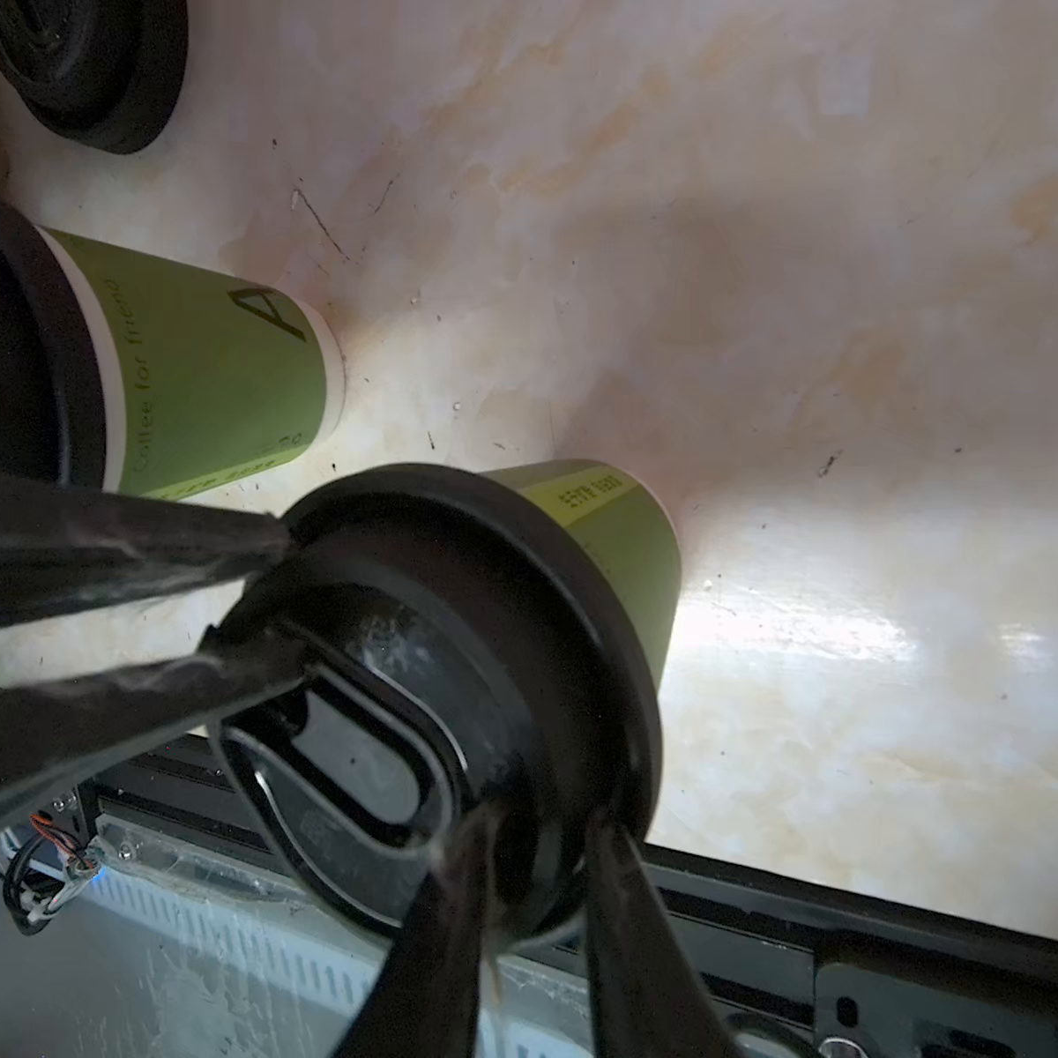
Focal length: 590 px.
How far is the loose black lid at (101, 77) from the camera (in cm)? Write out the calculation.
Real size ≈ 7.0 cm
Endpoints: (5, 77), (183, 77)
Apparent size = 183 - 5 = 178 px
Distance from the camera = focal length · real size / apparent size = 590 · 7.0 / 178 = 23.2 cm
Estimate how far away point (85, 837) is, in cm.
37.1
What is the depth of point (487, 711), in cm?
8.8
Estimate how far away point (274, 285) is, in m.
0.243
